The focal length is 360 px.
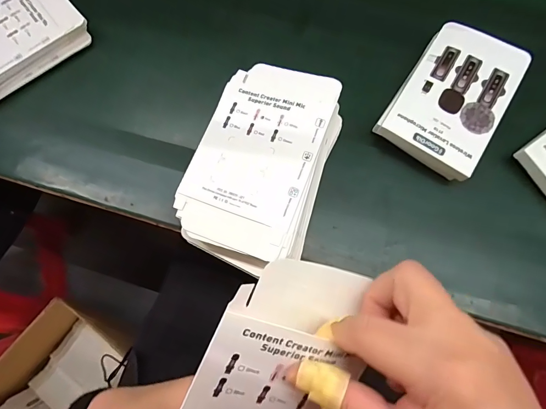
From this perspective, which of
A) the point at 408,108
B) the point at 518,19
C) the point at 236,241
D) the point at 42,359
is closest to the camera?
the point at 236,241

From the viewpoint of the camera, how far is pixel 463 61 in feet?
1.322

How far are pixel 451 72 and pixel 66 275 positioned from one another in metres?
1.092

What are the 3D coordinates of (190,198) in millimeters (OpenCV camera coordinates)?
(-81, -6, 353)

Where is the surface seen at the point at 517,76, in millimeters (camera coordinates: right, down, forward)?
(264, -139, 396)

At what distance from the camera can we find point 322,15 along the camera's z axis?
483mm

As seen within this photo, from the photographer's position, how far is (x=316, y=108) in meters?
0.363

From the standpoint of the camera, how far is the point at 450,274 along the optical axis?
379 mm

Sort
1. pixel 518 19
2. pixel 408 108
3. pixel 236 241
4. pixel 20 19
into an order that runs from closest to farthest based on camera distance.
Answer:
pixel 236 241 → pixel 408 108 → pixel 20 19 → pixel 518 19

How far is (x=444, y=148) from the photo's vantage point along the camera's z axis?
376 mm

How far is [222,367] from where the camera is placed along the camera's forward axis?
19.8cm

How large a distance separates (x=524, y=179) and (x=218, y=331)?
0.381 metres

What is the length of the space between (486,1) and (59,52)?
0.621 m

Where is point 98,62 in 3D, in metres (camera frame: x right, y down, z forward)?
(-0.227, -0.184, 0.460)

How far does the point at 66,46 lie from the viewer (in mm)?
446

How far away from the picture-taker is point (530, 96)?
58.4 cm

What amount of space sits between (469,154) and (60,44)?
496 millimetres

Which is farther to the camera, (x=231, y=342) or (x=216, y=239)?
(x=216, y=239)

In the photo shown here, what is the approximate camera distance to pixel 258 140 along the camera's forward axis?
1.190ft

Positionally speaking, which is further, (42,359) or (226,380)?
(42,359)

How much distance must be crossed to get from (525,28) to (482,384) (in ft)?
1.994

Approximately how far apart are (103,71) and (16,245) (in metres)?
0.898

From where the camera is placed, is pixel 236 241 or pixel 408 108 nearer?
pixel 236 241
